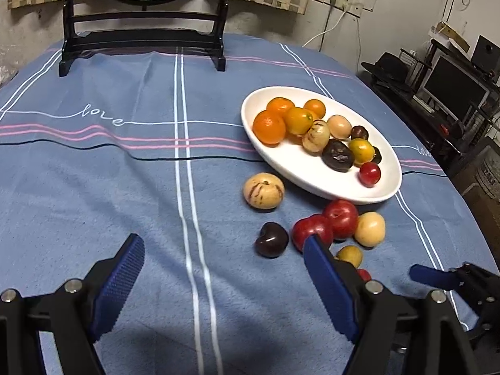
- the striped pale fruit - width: 4.2 cm.
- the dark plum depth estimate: 20.7 cm.
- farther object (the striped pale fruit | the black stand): The black stand.
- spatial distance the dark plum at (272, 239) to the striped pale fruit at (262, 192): 4.8 cm.
